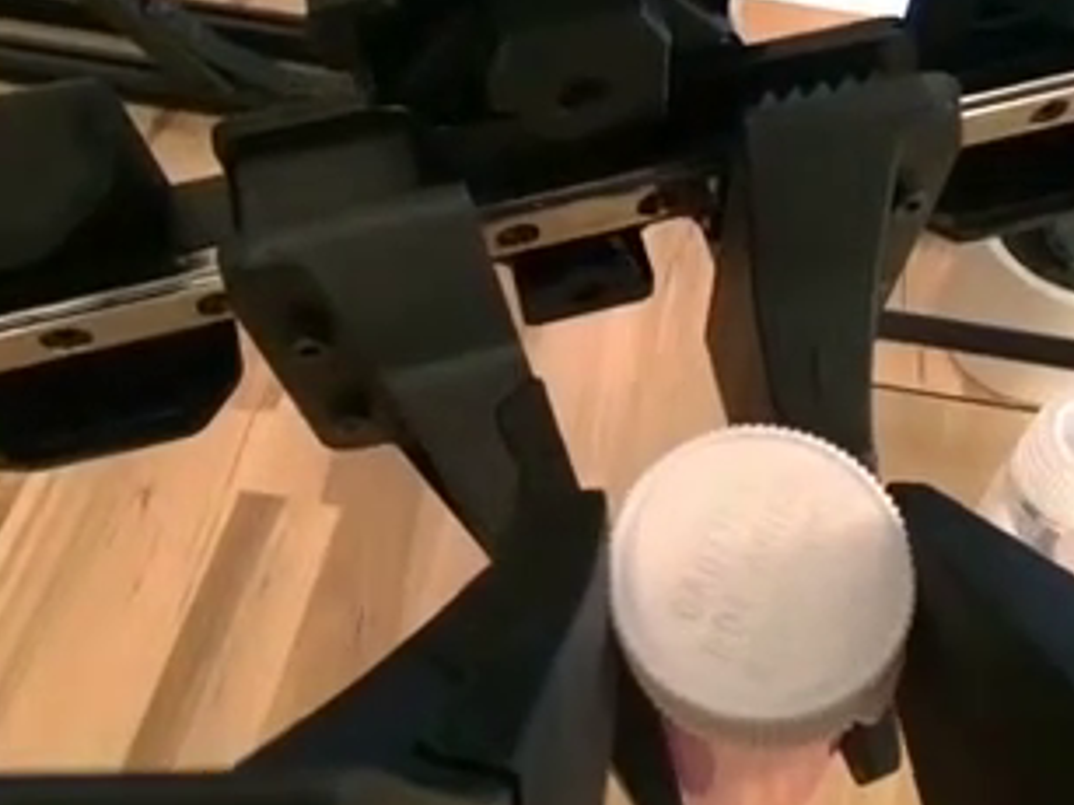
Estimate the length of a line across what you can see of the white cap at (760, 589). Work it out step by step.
Real size ~ 2.6 cm
Endpoints: (760, 428), (760, 743)
Size in the image = 743 - 428 = 315 px
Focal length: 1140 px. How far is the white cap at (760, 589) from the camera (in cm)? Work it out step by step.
Distance = focal length * real size / size in the image = 1140 * 2.6 / 315 = 9.4 cm
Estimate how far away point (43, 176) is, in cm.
15.6
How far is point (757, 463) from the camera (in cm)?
9.8
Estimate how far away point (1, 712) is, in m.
0.418
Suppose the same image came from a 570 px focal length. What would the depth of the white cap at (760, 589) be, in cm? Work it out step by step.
Distance = focal length * real size / size in the image = 570 * 2.6 / 315 = 4.7 cm
